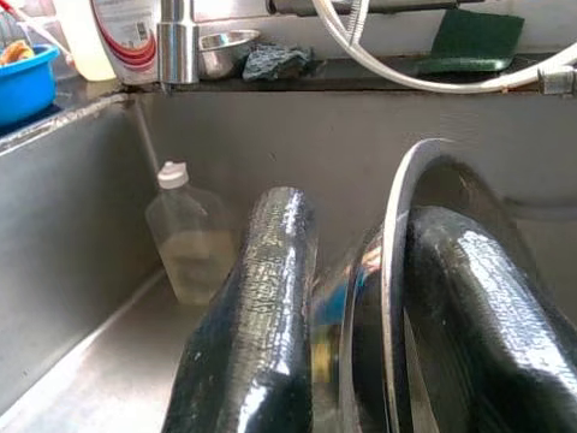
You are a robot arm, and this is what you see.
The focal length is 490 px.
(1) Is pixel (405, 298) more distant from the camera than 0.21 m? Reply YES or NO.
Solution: NO
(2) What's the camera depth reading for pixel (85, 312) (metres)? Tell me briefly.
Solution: From the viewpoint of this photo, pixel (85, 312) is 0.498 m away.
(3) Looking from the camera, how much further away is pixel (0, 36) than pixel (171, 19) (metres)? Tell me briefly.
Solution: Compared with pixel (171, 19), pixel (0, 36) is farther from the lens by 0.344 m.
